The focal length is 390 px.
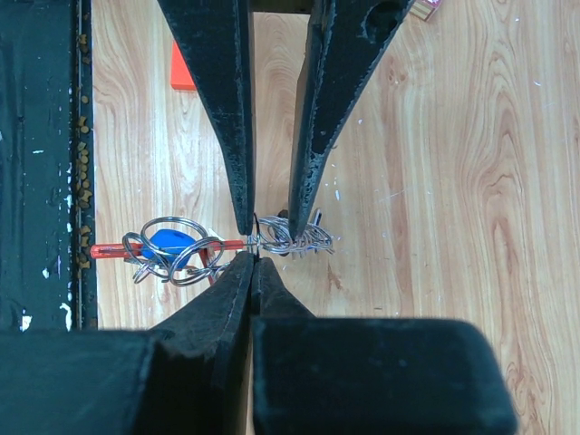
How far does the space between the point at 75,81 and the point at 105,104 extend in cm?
3.6

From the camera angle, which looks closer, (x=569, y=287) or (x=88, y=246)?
(x=88, y=246)

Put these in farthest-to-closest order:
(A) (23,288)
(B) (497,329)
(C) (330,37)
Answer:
(B) (497,329)
(A) (23,288)
(C) (330,37)

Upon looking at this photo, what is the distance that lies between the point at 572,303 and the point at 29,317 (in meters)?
0.478

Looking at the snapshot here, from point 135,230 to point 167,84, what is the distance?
5.19 inches

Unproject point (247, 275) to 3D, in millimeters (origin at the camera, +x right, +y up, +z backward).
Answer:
(-13, -18, -118)

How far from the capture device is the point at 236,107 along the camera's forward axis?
0.323ft

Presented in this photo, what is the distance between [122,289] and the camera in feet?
1.059

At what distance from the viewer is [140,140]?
0.333 m

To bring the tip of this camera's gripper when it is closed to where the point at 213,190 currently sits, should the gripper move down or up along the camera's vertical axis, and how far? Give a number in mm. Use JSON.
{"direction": "up", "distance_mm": 40}

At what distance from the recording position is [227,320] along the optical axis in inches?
3.30

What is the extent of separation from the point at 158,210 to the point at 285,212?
0.110 metres

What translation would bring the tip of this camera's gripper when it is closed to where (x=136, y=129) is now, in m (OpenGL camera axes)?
(-0.121, 0.095, -0.184)

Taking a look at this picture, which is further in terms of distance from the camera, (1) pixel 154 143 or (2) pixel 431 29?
(2) pixel 431 29

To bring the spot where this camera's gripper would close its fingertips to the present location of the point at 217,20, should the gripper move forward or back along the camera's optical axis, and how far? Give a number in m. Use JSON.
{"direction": "back", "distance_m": 0.068}

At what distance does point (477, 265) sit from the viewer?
1.172 feet

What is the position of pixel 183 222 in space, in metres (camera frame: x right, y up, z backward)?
(-0.089, -0.004, -0.320)

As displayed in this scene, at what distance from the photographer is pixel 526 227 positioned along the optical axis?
364 millimetres

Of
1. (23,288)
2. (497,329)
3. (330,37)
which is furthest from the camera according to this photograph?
(497,329)

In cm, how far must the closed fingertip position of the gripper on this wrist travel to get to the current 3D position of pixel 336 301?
20.8

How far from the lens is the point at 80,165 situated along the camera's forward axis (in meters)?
0.334

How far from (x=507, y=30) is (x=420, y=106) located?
0.378ft

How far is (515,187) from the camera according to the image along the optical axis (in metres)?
0.366

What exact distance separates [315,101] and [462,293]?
31.0cm

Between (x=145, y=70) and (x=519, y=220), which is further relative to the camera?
(x=519, y=220)

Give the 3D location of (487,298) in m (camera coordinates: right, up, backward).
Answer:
(0.176, -0.072, -0.356)

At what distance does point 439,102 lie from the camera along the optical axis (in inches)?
14.32
